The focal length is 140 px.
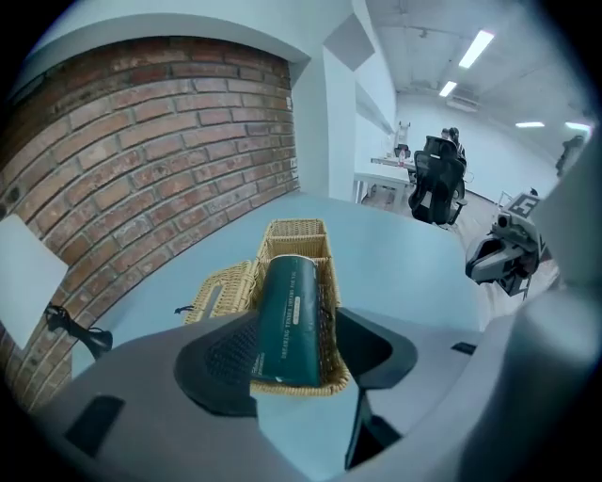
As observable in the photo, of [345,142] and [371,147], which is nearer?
[345,142]

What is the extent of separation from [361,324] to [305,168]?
0.80 m

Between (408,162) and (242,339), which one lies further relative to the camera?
(408,162)

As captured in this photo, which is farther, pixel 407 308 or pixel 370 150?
pixel 370 150

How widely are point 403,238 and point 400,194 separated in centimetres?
90.0

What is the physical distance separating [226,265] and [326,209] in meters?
0.42

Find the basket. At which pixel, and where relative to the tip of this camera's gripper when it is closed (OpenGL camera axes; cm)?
(295, 230), offset (-1.7, 8.1, -22.8)

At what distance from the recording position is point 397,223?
0.46 m

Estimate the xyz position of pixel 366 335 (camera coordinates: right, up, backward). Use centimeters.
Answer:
(3.5, -5.0, -6.3)

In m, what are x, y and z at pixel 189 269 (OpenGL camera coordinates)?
(-0.315, -0.081, -0.344)

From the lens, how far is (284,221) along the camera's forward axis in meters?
0.33

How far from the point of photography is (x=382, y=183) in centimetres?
105.9

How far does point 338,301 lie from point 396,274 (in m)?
0.24

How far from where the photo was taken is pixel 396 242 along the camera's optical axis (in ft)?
1.25

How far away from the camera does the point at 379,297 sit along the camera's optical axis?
25.4 centimetres

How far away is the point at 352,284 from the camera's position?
0.935 feet

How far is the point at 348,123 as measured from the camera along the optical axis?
66.9 cm

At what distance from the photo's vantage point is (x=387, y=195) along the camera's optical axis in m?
2.53

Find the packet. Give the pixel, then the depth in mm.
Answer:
(290, 320), 131 mm
